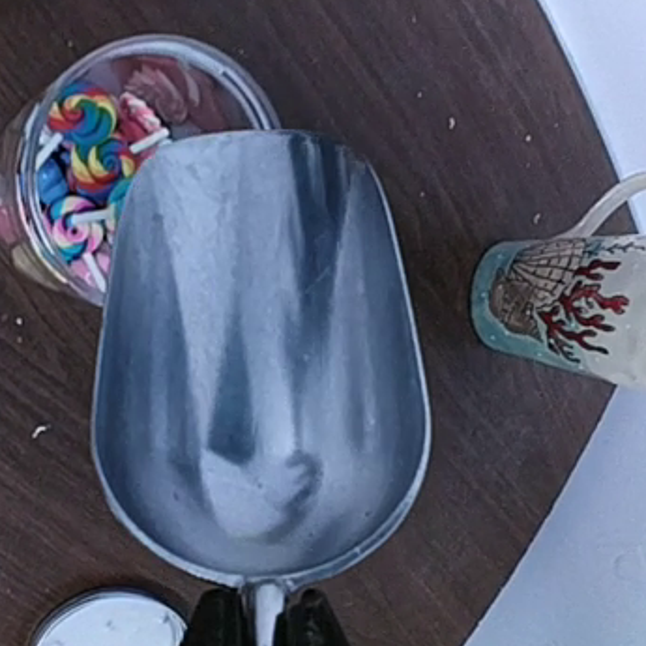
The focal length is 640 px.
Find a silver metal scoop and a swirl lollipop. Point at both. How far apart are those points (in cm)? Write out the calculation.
Silver metal scoop: pixel (259, 414), depth ≈ 11.2 cm
Swirl lollipop: pixel (85, 109), depth ≈ 22.4 cm
Gap in the image plane ≈ 10.7 cm
Depth gap = 22.4 − 11.2 = 11.2 cm
Distance = √(gap in the image plane² + depth gap²) = √(10.7² + 11.2²) = 15.5 cm
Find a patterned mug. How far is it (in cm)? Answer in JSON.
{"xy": [613, 308], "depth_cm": 30.2}
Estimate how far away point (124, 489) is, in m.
0.10
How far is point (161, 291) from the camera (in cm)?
11.9
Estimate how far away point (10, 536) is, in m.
0.26
